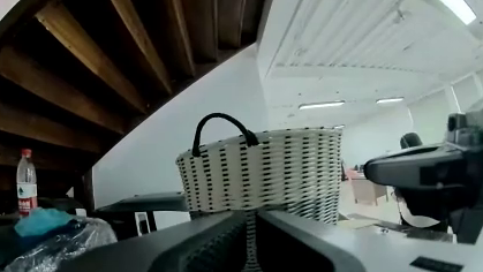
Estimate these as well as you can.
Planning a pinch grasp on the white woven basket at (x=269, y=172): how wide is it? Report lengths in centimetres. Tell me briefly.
I'd estimate 13.7 centimetres.
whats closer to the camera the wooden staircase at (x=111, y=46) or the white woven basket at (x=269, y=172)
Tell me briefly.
The white woven basket is the nearer one.
